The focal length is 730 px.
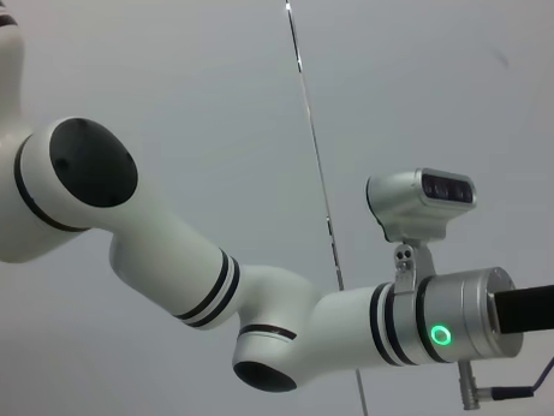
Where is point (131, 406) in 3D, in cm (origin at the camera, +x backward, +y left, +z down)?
(-80.2, 15.8, 21.6)

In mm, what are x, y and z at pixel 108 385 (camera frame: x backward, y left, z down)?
(-803, 183, 193)

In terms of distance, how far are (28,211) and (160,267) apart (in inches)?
3.64

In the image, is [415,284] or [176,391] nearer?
[415,284]

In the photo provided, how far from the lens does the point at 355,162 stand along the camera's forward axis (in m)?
0.82

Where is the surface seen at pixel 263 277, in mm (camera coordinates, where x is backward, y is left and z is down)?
(-542, 10, 52)

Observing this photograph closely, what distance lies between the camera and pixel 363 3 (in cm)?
82.8

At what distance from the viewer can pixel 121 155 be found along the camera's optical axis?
46.3 centimetres

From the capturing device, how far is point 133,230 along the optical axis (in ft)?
1.54

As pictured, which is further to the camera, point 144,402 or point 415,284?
point 144,402

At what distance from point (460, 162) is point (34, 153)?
52.4 cm

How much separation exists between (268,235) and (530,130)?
1.052 ft

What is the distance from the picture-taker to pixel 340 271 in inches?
32.03

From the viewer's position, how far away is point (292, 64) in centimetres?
82.3

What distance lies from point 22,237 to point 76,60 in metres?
0.41

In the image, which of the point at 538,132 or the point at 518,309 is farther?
the point at 538,132

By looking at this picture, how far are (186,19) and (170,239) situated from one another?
409 millimetres

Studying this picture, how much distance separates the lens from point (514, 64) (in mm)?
829

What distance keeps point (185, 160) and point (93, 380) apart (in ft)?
0.85

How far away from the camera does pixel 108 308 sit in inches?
31.79

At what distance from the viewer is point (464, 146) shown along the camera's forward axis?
824 mm
